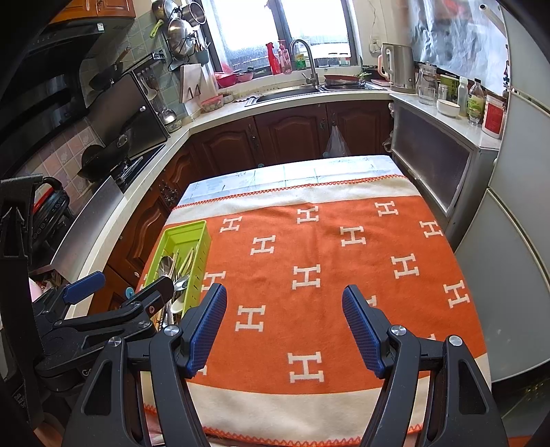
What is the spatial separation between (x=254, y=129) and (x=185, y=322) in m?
1.08

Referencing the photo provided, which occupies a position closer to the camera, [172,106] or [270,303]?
[270,303]

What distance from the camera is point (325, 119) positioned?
0.96 m

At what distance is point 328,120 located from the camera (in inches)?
37.87

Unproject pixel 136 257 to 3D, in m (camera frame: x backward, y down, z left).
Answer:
(-0.549, 0.066, 0.466)

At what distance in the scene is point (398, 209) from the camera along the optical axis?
1.348 ft

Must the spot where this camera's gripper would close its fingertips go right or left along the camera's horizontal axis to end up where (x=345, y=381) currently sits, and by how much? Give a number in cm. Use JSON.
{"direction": "right", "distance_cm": 8.1}

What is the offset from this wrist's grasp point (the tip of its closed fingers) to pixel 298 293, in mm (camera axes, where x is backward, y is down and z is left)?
(-205, 56, -22)

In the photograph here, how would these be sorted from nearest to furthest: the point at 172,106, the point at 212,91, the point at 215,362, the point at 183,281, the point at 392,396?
the point at 392,396
the point at 215,362
the point at 183,281
the point at 172,106
the point at 212,91

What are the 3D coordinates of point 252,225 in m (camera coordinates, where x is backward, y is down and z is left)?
(-0.461, -0.023, 0.071)

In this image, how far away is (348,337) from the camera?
26.9cm

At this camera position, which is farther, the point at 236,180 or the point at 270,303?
the point at 236,180

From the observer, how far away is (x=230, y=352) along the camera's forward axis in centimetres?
28.3

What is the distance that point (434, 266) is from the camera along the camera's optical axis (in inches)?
11.99

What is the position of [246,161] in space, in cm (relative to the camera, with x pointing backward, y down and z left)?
(-111.8, -41.9, 21.0)

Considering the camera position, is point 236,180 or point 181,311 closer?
point 181,311

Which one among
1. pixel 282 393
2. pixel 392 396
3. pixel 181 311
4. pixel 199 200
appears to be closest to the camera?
pixel 392 396

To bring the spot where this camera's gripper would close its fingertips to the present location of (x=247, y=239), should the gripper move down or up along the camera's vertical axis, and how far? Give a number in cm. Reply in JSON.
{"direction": "up", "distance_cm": 2.9}

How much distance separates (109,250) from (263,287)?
0.43 m

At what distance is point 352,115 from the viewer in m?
0.94

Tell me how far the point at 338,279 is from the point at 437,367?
277 mm

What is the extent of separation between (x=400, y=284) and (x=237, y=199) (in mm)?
428

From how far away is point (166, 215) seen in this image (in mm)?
744

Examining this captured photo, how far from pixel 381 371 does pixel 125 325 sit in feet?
0.42

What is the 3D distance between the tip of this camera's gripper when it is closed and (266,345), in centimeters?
20.1

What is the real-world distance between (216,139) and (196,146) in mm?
124

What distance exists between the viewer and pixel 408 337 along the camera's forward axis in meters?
0.07
